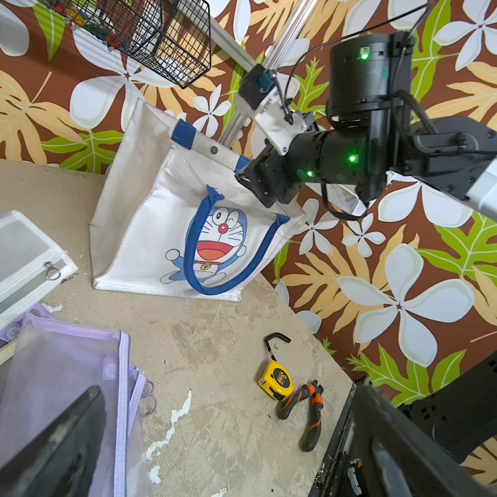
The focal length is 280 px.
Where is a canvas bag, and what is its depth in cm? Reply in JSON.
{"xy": [175, 206], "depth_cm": 39.5}
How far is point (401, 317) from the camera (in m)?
0.66
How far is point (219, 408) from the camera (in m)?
0.40
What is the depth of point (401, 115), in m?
0.26
